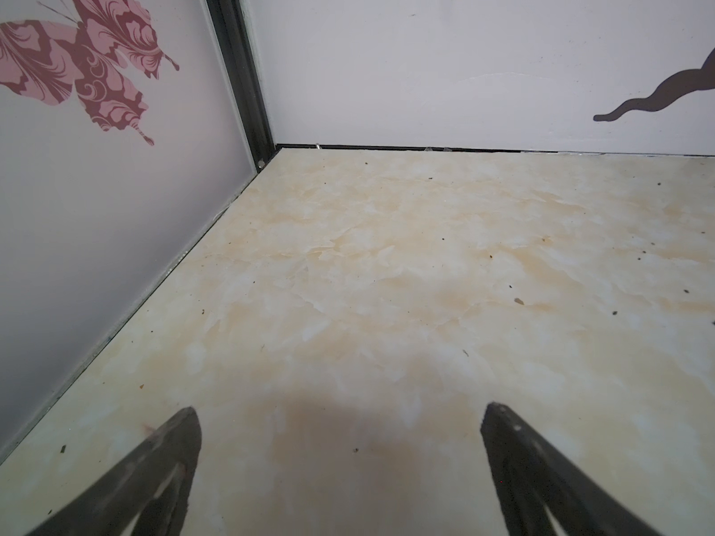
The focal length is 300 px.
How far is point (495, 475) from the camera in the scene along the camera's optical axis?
9.2cm

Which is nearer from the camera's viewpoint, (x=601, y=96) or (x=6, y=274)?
(x=6, y=274)

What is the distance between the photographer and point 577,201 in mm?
310

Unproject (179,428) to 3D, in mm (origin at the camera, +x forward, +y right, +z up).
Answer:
(81, -49, -41)

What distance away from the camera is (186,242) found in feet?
1.17

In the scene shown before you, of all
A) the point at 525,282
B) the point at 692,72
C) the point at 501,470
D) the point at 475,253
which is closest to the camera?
the point at 501,470

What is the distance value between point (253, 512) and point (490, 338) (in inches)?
6.70

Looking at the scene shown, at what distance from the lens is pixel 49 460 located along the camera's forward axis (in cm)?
17.1

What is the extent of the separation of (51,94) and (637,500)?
17.55 inches

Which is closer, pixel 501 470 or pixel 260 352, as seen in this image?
pixel 501 470

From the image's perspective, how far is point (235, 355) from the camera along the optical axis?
21.3 centimetres

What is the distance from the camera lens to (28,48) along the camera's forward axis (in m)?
0.20

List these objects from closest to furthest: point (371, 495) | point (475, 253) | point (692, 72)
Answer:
point (371, 495) → point (475, 253) → point (692, 72)

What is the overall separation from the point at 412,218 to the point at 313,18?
0.28 metres

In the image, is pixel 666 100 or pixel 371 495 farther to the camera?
pixel 666 100

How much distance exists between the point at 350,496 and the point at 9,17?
0.37 m

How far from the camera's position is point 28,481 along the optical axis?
6.49 inches

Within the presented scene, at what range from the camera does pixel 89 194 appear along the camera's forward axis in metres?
0.25

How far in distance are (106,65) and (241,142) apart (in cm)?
19.5

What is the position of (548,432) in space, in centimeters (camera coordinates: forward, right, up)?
(17.2, 10.3, -8.3)

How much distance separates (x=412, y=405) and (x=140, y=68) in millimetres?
382

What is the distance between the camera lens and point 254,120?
1.453ft

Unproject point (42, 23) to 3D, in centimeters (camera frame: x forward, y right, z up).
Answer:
(20.8, -24.3, 17.6)
